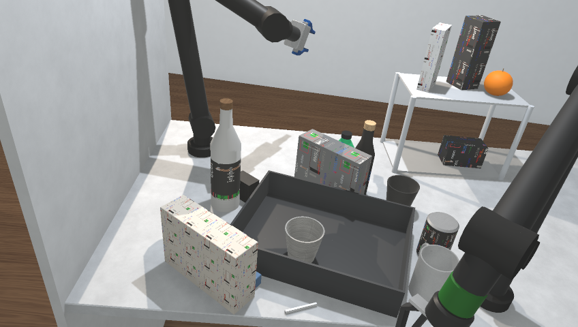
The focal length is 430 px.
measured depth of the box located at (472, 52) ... 1.25 metres
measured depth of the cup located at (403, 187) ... 1.21 metres
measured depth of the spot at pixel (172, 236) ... 0.89 metres
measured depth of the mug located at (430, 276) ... 0.88 metres
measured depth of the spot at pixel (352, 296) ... 0.89 metres
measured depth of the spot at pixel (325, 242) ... 1.05 metres
